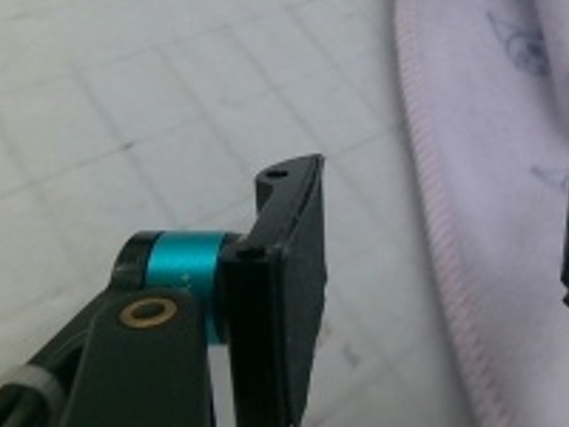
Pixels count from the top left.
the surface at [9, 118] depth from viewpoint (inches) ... 5.6
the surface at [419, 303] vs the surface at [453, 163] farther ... surface at [453, 163]
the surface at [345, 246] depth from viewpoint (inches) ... 5.4
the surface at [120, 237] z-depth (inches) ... 5.2
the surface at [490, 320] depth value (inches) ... 5.3
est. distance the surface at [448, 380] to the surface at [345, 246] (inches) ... 1.4
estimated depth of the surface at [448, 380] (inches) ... 4.9
